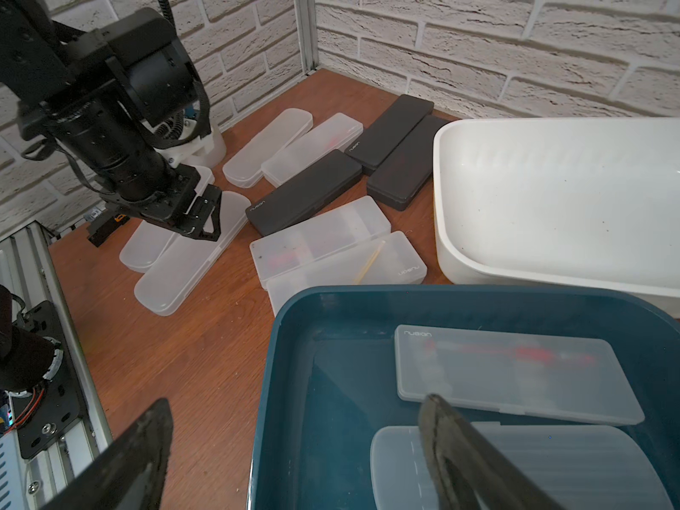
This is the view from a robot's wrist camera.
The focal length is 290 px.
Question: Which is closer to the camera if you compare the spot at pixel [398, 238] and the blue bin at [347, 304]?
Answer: blue bin at [347, 304]

